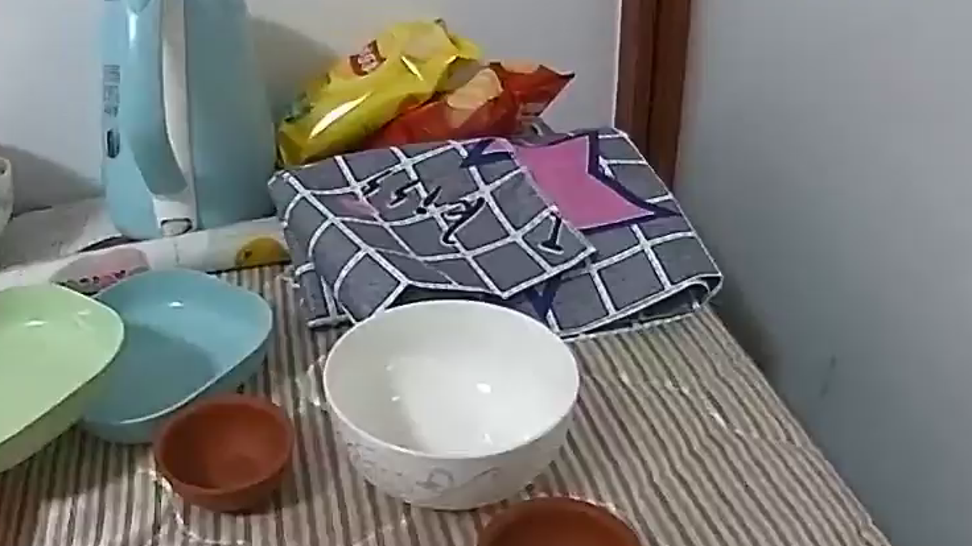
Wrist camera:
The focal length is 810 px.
Question: Looking at the picture, would you say the white bowl seen at (451, 397) is left or right of the blue plate seen at (194, 331)?
Answer: right

Question: In terms of the image's left and right, which way does the white bowl seen at (451, 397) go to reach the blue kettle seen at (186, 111)?
Answer: left

Question: With the gripper fingers opening to 200 mm, is the white bowl seen at (451, 397) narrow enough to fit between them?
Answer: yes

Question: To bring the blue plate seen at (194, 331) over to the blue kettle seen at (186, 111), does the robot need to move it down or up in the image?
Answer: up

Question: Tell me whether the white bowl seen at (451, 397) needs to go down or up in the image to reach the blue kettle seen at (186, 111).
Answer: up

